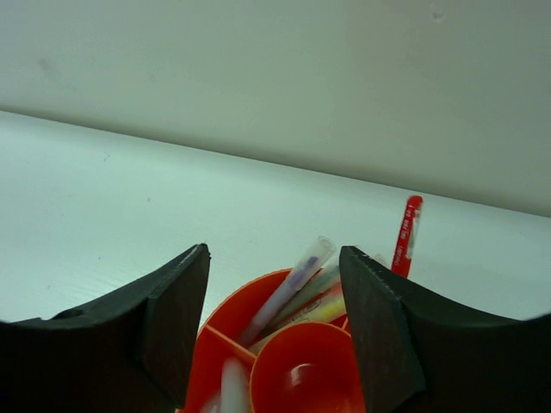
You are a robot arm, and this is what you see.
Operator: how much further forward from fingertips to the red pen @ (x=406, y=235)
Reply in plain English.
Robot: Moving straight along its axis, the tool tip reaches the level of the red pen @ (x=406, y=235) after 0.118 meters.
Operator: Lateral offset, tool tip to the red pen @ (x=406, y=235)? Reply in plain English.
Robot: The TCP must translate sideways to align with the red pen @ (x=406, y=235), by 0.133 meters to the right.
